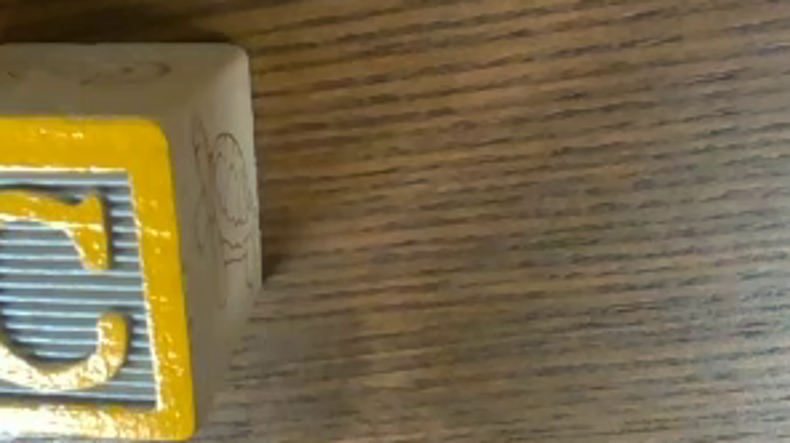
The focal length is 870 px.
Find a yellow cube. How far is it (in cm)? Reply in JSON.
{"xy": [46, 174], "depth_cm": 6.9}
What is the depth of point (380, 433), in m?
0.11
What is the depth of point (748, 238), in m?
0.10
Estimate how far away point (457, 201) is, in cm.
9.8
